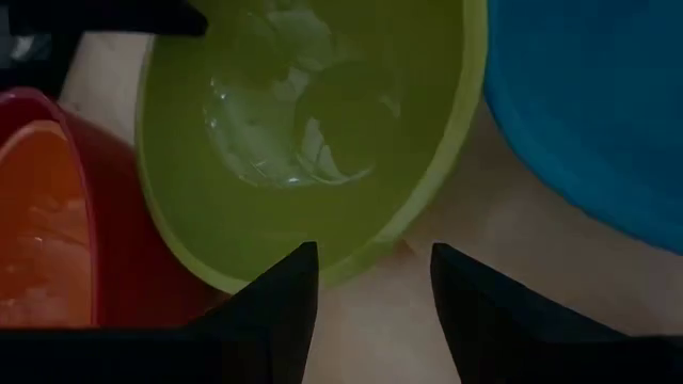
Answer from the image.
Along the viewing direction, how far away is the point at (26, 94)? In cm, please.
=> Around 22.1 centimeters.
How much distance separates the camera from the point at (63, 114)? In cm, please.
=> Around 19.6 centimeters.
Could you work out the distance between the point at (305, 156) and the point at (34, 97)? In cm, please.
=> Around 17.8 centimeters.
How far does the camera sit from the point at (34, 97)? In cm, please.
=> Around 21.5 centimeters.
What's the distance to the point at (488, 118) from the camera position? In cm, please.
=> Around 18.1 centimeters.
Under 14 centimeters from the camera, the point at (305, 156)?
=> No.
